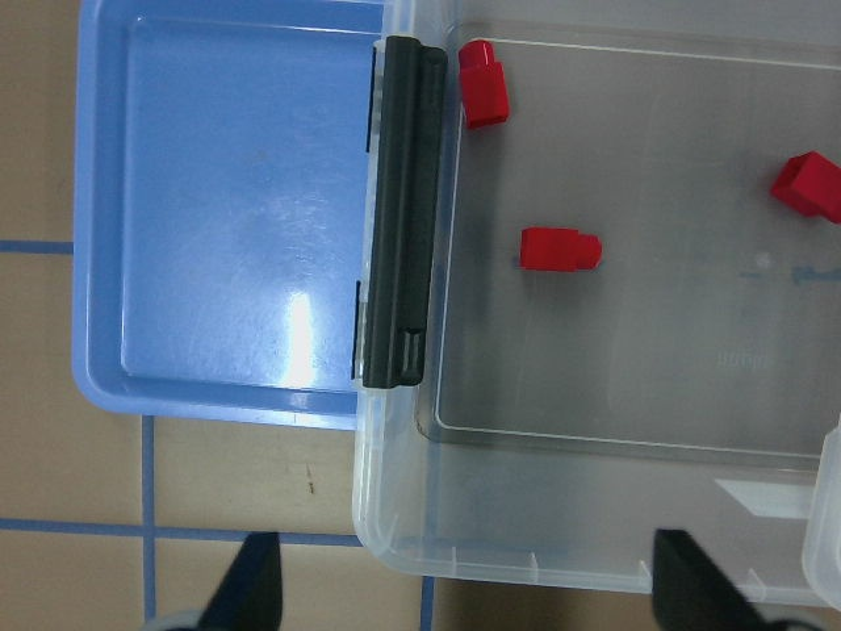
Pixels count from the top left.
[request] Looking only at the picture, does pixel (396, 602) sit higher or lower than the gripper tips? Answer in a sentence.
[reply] In the picture, pixel (396, 602) appears lower than the gripper tips.
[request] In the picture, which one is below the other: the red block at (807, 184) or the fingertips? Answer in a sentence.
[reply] In the picture, the fingertips are below the red block at (807, 184).
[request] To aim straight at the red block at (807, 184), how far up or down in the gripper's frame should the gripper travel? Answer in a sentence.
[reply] Seen from the wrist camera, the red block at (807, 184) sits off the gripper axis vertically, at 0.126 m up.
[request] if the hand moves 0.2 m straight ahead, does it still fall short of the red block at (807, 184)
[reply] Yes
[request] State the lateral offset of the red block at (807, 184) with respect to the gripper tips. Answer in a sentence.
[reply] The side-to-side move that centers the gripper on the red block at (807, 184) is 0.275 m right.
